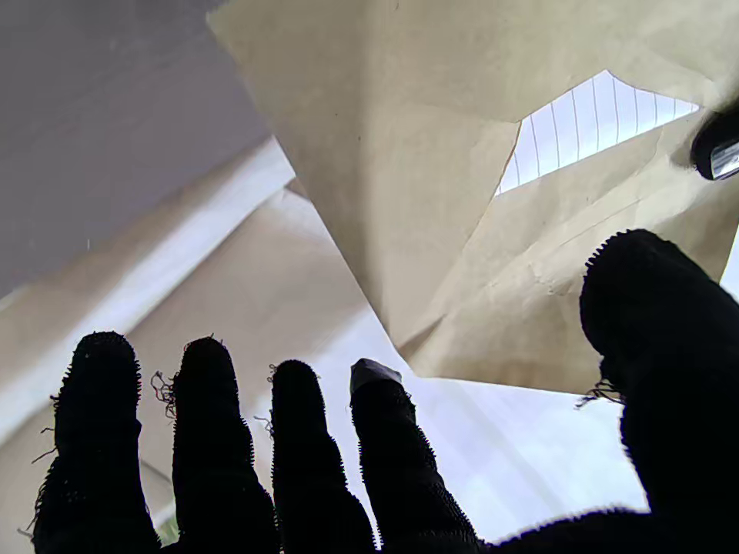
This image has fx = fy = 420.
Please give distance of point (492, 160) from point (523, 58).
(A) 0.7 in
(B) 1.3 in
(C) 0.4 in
B
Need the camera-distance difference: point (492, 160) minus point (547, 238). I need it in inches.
-0.9 in
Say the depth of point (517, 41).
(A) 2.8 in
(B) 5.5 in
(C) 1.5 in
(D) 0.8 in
B
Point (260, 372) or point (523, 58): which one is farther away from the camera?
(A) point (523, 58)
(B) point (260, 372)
B
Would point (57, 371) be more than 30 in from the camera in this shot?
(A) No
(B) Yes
A
